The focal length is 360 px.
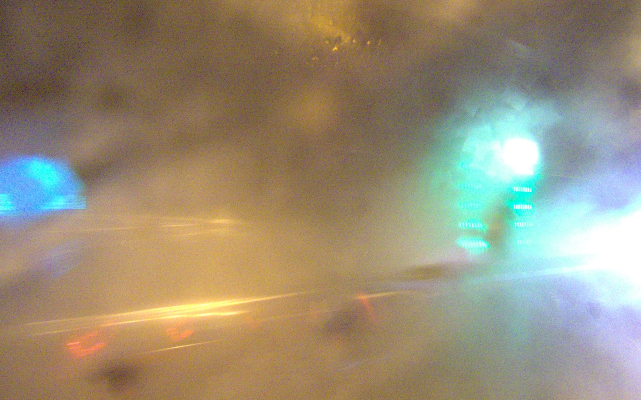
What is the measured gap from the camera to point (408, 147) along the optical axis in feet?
28.2

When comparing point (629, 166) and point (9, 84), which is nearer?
point (9, 84)

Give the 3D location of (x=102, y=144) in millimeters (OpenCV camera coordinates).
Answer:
(-3244, -789, 5350)

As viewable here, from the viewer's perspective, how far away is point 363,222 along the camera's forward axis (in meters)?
7.92

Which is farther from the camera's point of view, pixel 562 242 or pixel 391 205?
pixel 562 242

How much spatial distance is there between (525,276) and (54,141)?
9284mm

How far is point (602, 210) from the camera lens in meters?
14.0

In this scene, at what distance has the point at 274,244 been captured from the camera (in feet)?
6.79

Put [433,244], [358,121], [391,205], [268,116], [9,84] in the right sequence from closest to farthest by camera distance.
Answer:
[9,84]
[268,116]
[358,121]
[391,205]
[433,244]

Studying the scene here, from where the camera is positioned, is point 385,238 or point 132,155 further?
point 385,238

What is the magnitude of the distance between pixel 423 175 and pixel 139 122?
20.7 feet

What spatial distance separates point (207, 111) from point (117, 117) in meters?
1.35

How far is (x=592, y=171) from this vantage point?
44.1 feet

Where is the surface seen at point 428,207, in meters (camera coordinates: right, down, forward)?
(2.63, 0.17, 8.96)

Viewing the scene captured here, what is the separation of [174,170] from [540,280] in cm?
813

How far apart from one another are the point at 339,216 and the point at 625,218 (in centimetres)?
1417

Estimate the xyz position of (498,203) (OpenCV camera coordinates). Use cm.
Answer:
(509, 10, 1052)

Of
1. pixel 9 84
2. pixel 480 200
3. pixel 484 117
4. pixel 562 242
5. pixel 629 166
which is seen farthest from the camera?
pixel 629 166

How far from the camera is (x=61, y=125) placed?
5.10 metres

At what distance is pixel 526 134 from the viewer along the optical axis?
1085cm

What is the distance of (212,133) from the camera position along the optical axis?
620 centimetres

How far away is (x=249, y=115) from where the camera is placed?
651 centimetres

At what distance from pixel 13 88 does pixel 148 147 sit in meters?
1.77
